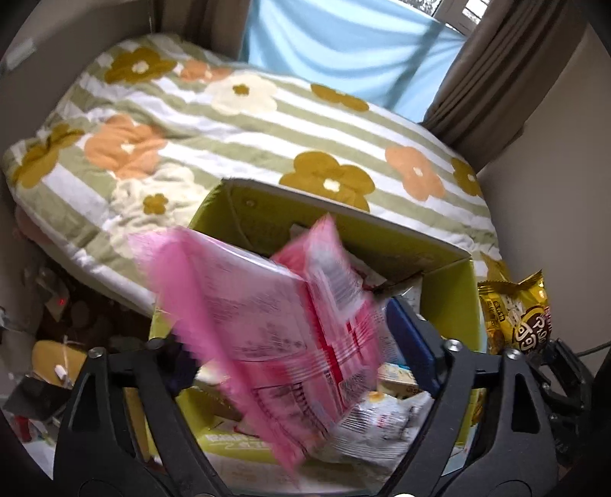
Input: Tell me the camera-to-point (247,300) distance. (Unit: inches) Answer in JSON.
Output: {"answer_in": 2.8}
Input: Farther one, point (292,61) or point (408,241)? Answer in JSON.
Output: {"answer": "point (292,61)"}
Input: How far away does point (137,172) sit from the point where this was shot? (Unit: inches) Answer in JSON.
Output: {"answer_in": 19.7}
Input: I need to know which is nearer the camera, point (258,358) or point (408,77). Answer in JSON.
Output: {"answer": "point (258,358)"}
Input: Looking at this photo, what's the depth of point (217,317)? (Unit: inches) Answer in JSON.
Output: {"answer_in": 2.6}
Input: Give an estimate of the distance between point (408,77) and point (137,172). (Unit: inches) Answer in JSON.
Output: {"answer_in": 52.2}
